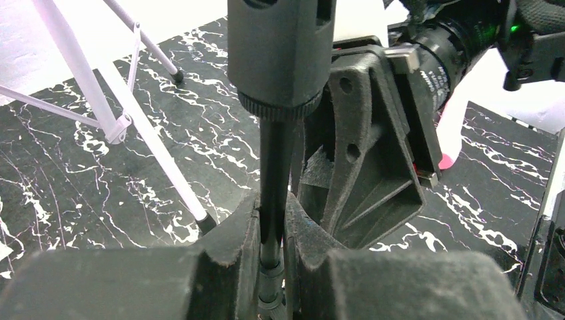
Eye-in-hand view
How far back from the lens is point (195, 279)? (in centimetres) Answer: 3.8 centimetres
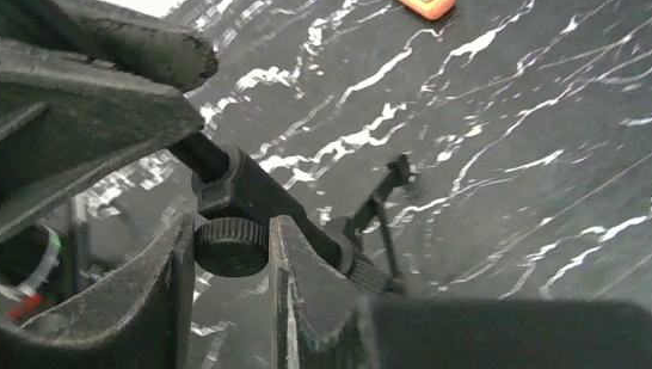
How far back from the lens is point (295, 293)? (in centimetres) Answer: 8.7 centimetres
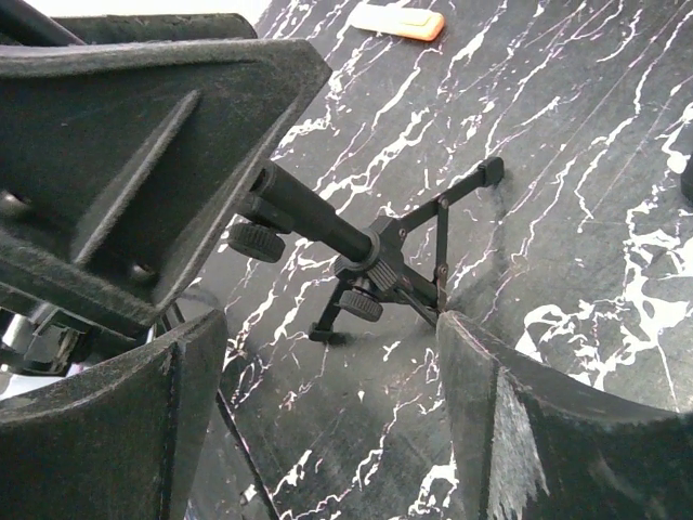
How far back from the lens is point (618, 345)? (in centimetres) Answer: 22.5 centimetres
